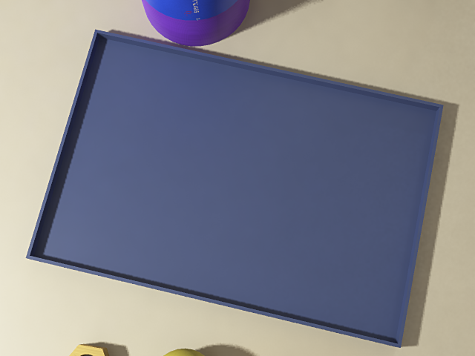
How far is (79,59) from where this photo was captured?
453 mm

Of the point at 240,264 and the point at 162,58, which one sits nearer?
the point at 240,264

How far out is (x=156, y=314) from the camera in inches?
16.33

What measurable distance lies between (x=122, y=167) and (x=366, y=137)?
6.45 inches

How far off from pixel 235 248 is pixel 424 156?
0.139m

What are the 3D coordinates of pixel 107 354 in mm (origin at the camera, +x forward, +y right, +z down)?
(406, -81, 110)

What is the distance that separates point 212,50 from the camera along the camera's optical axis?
453mm

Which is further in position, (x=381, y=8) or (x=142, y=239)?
(x=381, y=8)

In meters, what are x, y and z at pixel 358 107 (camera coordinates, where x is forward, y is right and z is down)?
(0.440, 0.081, -0.047)

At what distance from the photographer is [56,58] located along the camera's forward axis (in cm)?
45.3

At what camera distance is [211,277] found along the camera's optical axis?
41.6cm

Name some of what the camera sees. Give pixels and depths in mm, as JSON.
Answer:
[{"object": "tray", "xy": [241, 187], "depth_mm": 429}]

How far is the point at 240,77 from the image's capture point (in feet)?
1.462

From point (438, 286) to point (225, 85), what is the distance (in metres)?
0.192

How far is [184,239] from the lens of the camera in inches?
16.60

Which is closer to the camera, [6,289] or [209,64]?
[6,289]

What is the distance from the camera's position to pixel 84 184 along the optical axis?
0.430 m

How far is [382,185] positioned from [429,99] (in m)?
0.070
